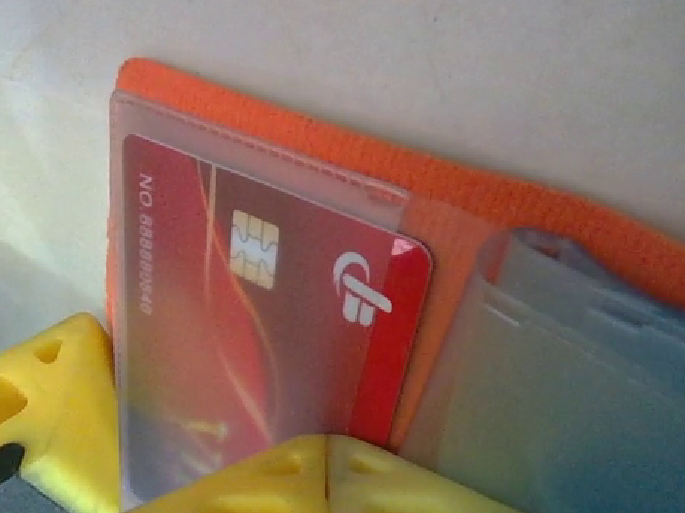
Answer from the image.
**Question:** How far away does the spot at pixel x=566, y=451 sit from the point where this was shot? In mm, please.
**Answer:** Its depth is about 71 mm.

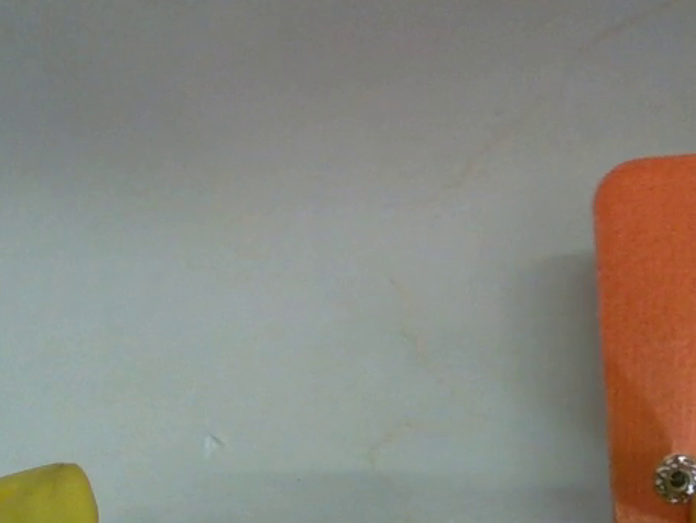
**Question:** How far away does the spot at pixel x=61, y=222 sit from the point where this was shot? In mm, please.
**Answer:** Its depth is about 160 mm.

